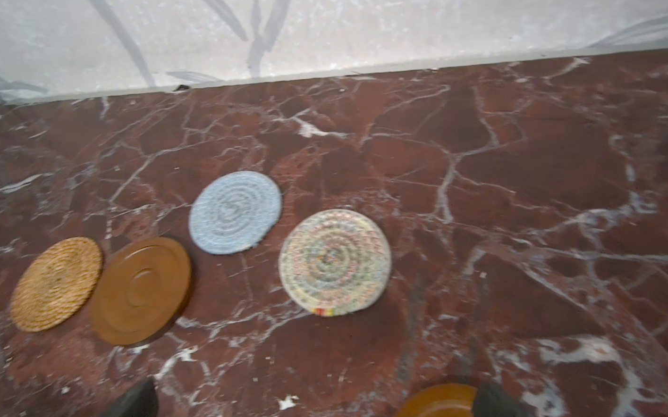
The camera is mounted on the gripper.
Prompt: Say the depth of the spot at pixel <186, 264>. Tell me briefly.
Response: Roughly 32.4 cm.

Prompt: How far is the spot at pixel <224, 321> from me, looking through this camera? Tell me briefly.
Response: Depth: 29.6 cm.

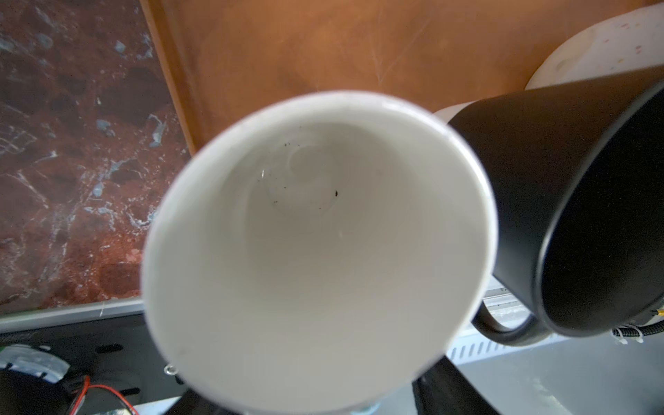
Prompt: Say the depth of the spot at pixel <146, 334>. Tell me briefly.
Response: Roughly 16.1 cm.

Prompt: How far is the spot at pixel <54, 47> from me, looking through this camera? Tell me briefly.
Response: Depth: 10.9 cm.

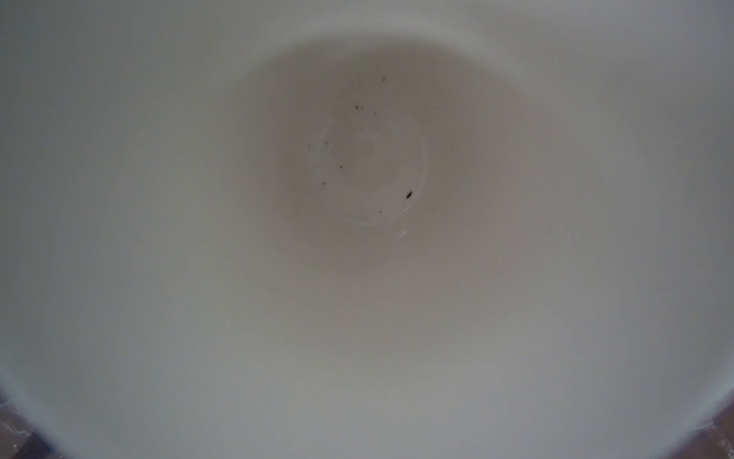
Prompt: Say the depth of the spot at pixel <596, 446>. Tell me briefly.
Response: Roughly 7.8 cm.

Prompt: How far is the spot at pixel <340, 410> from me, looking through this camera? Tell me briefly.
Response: Depth: 9.8 cm.

